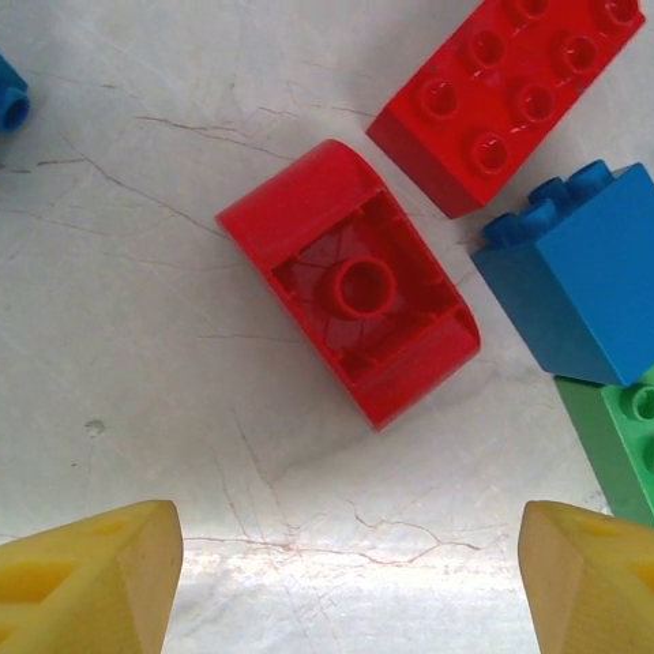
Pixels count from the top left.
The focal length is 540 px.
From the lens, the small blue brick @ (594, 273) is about 11.4 centimeters away.
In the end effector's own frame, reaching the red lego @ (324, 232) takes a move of 0.5 centimeters to the left, 4.1 centimeters up and 4.2 centimeters forward.
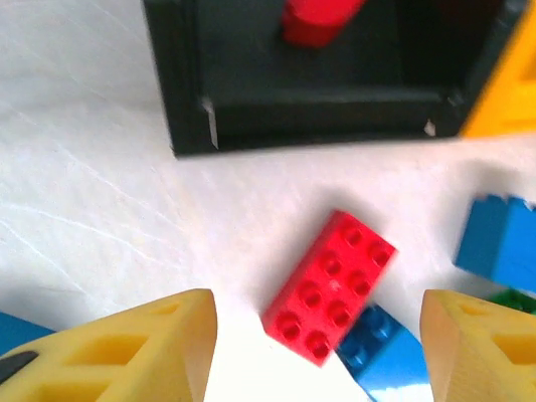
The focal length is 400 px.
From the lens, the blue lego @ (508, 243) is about 18.6 centimeters away.
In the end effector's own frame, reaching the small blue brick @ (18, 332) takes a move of 12.0 centimeters to the left, 5.8 centimeters down and 4.4 centimeters forward.
